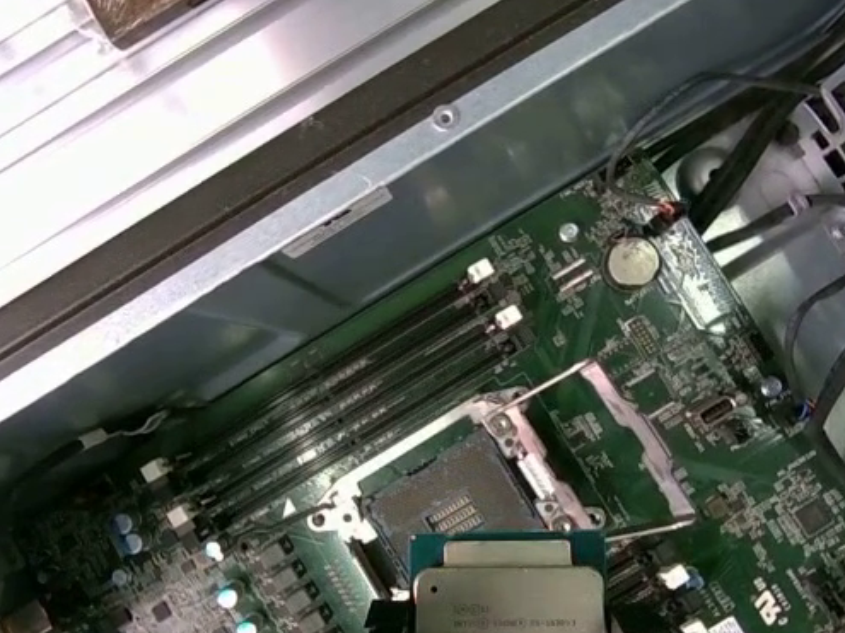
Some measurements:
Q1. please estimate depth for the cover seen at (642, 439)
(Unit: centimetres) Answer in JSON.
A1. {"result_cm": 26.2}

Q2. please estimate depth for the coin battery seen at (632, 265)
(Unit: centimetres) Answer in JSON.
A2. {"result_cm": 26.7}

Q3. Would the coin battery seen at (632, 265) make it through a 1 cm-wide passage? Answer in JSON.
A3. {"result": false}

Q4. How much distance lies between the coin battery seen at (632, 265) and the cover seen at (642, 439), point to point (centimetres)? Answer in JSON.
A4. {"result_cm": 6.8}

